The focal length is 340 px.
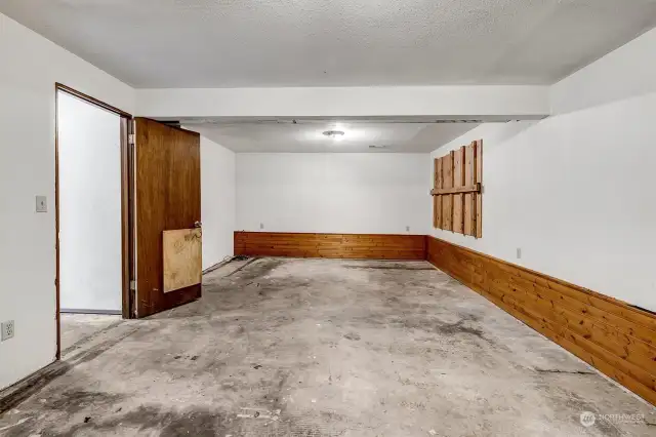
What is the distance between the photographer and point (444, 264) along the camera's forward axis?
6461mm

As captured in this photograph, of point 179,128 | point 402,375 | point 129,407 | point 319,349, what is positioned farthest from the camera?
point 179,128

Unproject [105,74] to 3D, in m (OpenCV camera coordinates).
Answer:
(-2.13, -1.37, 3.23)

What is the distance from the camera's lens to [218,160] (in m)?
6.98

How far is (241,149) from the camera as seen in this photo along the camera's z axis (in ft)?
24.7

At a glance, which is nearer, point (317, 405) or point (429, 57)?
point (317, 405)

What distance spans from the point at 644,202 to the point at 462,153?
3440 mm

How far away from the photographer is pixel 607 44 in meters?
2.50

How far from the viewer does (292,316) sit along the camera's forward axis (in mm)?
3861

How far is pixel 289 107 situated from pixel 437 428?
3.08 metres

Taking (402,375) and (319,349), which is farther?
(319,349)

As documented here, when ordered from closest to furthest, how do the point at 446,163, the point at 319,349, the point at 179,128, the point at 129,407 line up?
the point at 129,407, the point at 319,349, the point at 179,128, the point at 446,163

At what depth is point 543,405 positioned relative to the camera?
2.13m

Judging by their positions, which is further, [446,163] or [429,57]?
[446,163]

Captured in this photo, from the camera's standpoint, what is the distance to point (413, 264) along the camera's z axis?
730 cm

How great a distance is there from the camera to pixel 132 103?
369 cm

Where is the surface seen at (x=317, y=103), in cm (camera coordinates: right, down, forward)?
(-11, -122, 357)

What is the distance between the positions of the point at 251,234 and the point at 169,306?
160 inches

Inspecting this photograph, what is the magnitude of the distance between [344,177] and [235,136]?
2.84m

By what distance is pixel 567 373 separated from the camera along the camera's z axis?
2561 mm

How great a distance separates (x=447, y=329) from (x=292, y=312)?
5.67 ft

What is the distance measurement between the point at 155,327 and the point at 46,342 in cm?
98

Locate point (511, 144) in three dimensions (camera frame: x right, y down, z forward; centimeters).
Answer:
(224, -90, 411)
